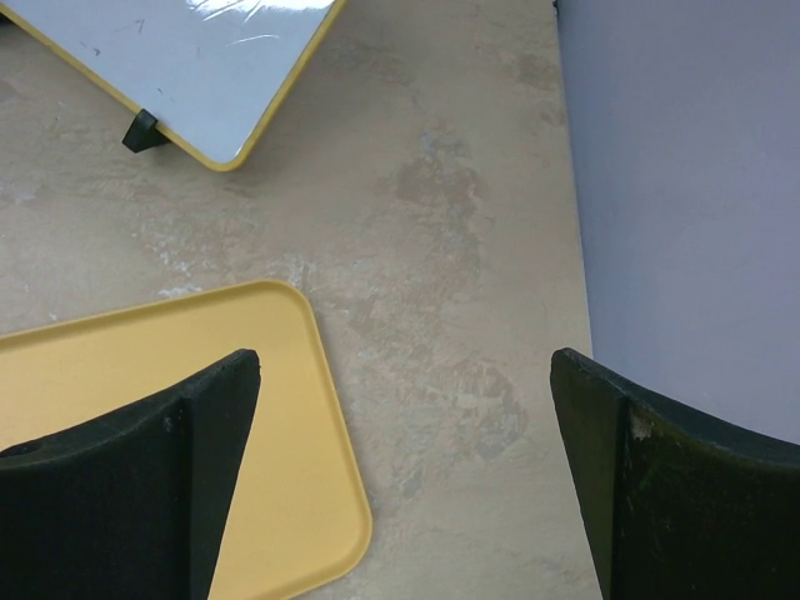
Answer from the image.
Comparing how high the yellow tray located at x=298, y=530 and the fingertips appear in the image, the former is lower.
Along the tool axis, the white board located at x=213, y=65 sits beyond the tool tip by 27.8 centimeters.
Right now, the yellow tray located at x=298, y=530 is 25.5 centimeters from the gripper tips.
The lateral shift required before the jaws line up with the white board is 14.1 centimeters to the left.
